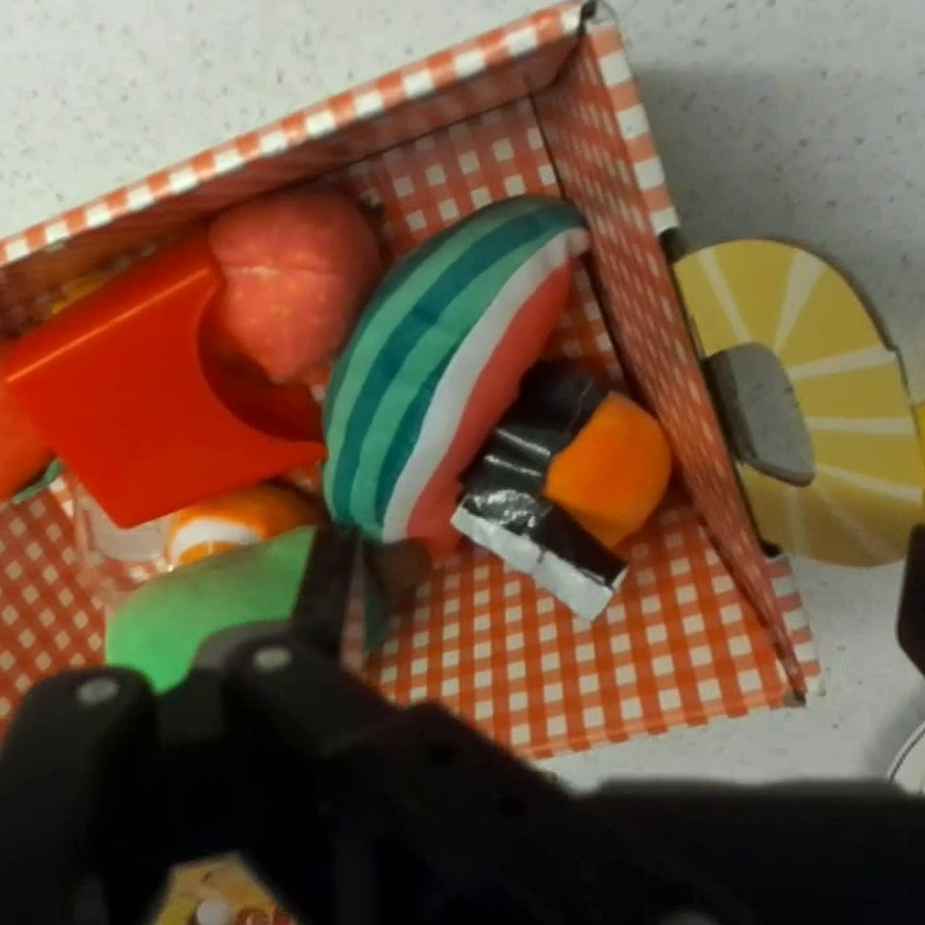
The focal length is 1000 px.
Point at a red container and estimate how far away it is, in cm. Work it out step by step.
Pixel: (141, 392)
Edges: (95, 292), (222, 495)
Span in the image = √((222 - 95)² + (495 - 292)²) = 239 px
Actual span ≈ 6.8 cm
Distance from the camera = focal length · actual span / span in the image = 1000 · 6.8 / 239 = 28.5 cm
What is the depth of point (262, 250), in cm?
25.9
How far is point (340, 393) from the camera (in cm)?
28.2
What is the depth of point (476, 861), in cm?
8.0
